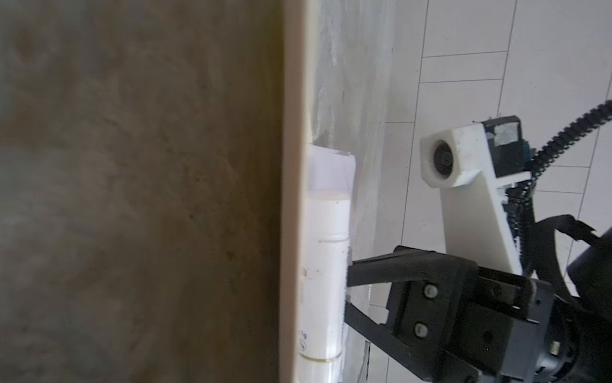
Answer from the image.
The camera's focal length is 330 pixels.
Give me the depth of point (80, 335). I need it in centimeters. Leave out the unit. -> 5
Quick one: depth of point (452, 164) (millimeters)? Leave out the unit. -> 206
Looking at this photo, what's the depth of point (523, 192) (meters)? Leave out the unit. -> 0.21
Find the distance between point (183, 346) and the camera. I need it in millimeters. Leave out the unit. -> 81
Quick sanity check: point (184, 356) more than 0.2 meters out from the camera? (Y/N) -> N
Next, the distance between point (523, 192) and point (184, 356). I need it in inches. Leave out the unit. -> 8
